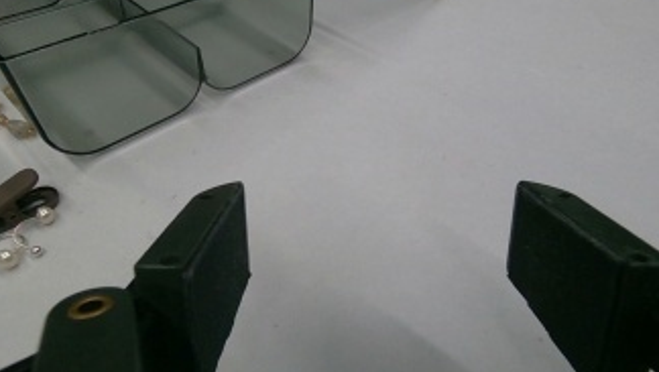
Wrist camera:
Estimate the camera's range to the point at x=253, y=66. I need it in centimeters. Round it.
19 cm

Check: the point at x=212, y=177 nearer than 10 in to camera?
Yes

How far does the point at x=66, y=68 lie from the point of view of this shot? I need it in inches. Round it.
5 in

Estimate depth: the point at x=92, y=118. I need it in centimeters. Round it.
15 cm

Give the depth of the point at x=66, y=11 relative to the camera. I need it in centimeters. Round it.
22 cm

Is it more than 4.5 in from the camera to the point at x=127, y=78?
Yes

